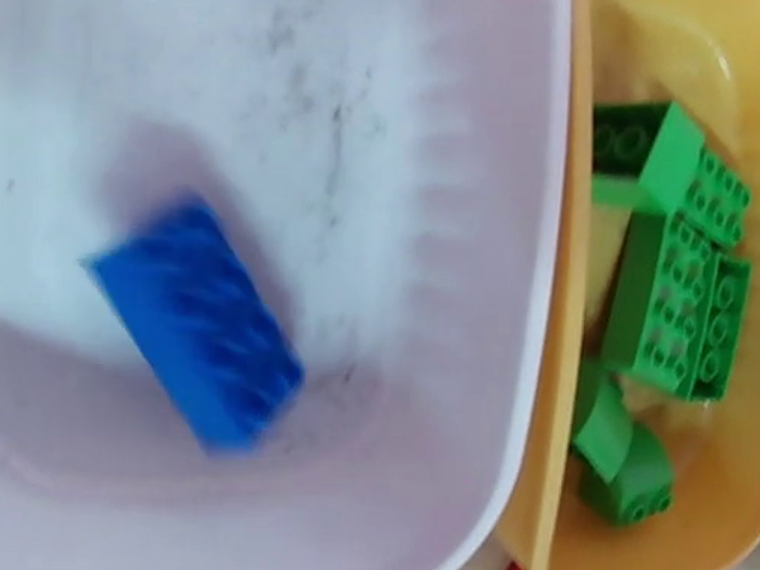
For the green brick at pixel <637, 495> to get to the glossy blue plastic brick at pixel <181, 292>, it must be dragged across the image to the left.
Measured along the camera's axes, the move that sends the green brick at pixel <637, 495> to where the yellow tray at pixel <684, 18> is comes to 2.3 centimeters right, 19.6 centimeters up and 2.1 centimeters back.
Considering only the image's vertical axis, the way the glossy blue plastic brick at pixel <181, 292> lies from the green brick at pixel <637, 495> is up.
